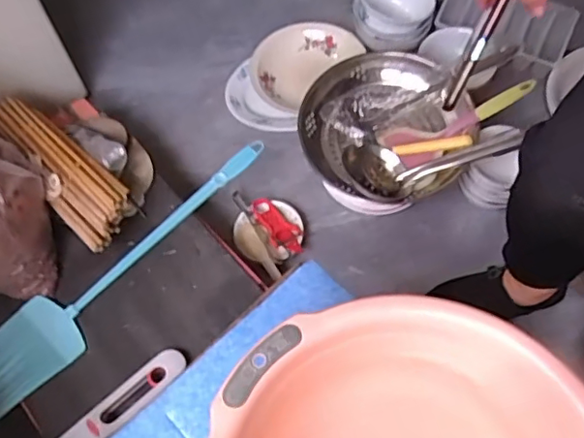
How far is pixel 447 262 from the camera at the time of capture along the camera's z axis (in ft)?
3.057

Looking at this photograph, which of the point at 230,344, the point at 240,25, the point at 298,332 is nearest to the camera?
the point at 298,332

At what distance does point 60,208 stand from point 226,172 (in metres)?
0.258

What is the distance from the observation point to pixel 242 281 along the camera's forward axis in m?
0.838

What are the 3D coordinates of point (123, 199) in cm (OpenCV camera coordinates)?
(-24.4, -2.9, 81.3)

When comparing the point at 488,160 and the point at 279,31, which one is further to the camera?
the point at 279,31

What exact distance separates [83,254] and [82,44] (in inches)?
23.00

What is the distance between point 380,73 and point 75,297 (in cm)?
61.9

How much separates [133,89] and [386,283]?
66.0 centimetres

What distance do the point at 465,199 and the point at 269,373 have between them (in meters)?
0.634

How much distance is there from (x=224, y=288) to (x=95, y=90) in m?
0.586

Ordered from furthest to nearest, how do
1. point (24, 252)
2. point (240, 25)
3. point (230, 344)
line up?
point (240, 25)
point (24, 252)
point (230, 344)

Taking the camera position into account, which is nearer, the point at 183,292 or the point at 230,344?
the point at 230,344

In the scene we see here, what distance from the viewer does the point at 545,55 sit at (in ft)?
3.660

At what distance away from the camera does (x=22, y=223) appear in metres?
0.789

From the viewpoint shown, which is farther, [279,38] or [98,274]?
[279,38]

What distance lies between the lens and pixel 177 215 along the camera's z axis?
2.902ft

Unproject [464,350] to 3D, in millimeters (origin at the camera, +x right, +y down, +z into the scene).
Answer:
(159, 121, 526)

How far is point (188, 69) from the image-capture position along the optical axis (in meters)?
1.207

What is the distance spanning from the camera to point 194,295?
83.3 cm

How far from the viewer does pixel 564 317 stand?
90.2cm

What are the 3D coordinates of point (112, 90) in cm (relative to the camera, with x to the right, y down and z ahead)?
(-37.4, -26.8, 117.8)

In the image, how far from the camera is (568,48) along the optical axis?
3.667ft
